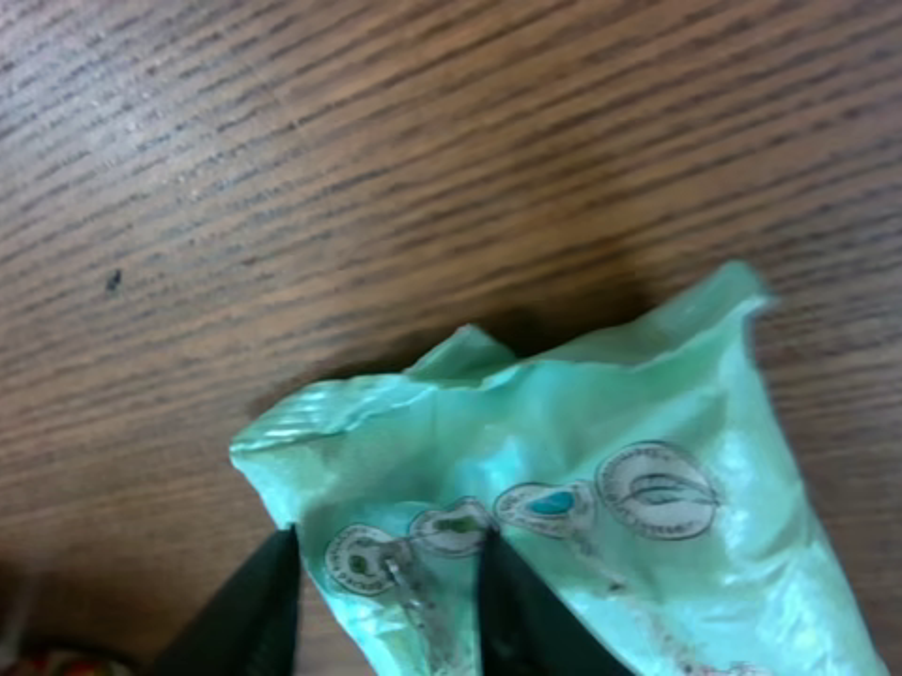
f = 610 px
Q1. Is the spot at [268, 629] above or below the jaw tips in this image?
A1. below

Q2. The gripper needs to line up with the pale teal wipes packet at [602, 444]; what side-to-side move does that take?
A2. 0.028 m to the right

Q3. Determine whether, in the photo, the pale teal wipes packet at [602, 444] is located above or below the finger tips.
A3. above

